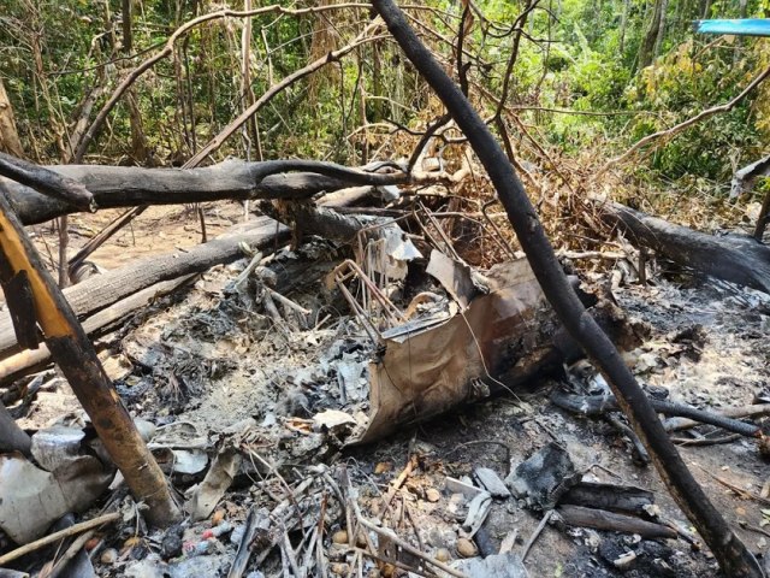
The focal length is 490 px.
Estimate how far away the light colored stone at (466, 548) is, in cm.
212.5
